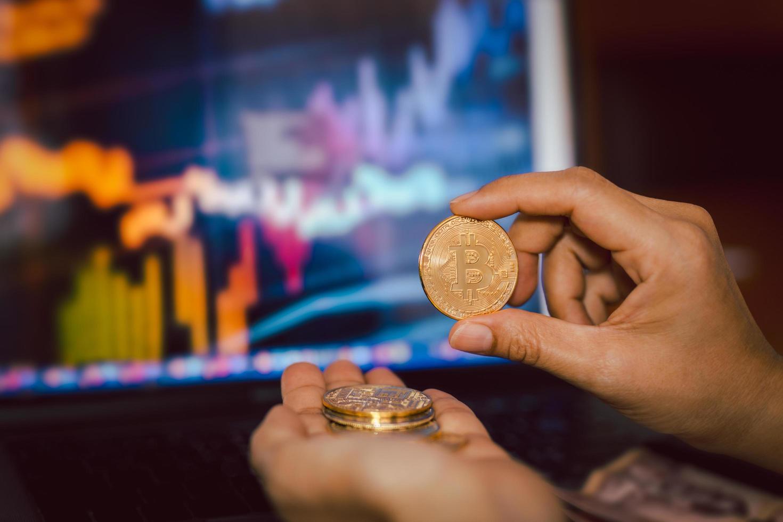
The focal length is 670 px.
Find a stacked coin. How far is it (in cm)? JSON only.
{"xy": [380, 410], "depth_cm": 24.0}
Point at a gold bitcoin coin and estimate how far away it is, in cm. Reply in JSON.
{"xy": [380, 422], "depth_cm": 23.7}
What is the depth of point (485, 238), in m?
0.284
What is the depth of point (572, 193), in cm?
25.4
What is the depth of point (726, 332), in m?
0.252
